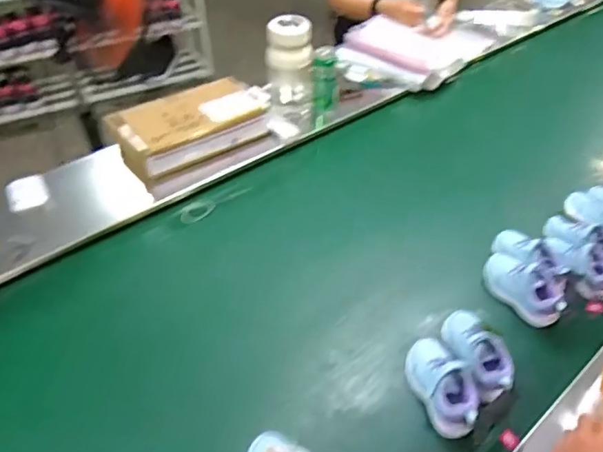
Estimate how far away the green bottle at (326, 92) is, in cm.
126.1
